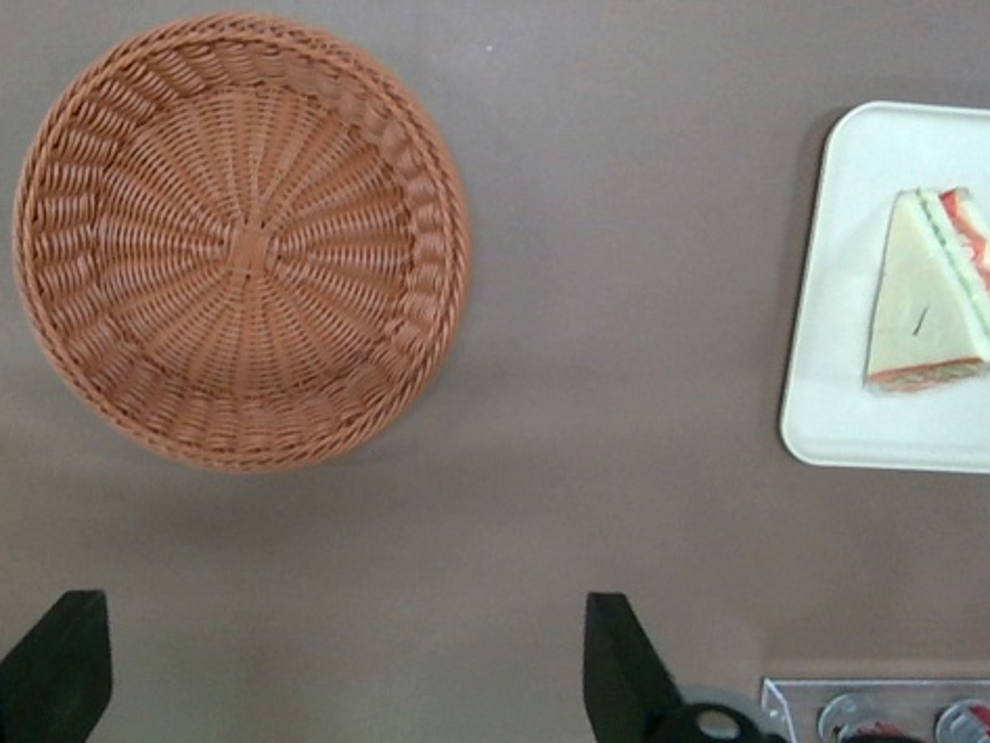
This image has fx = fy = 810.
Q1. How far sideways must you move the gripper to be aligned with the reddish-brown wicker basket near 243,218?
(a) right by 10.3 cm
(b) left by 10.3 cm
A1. b

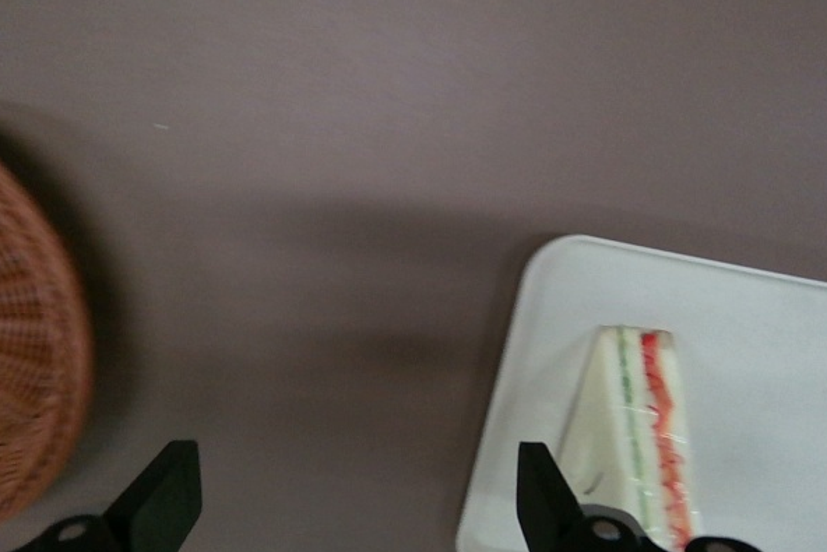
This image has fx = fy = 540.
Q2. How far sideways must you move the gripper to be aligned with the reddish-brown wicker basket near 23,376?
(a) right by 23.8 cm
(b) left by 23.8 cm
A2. b

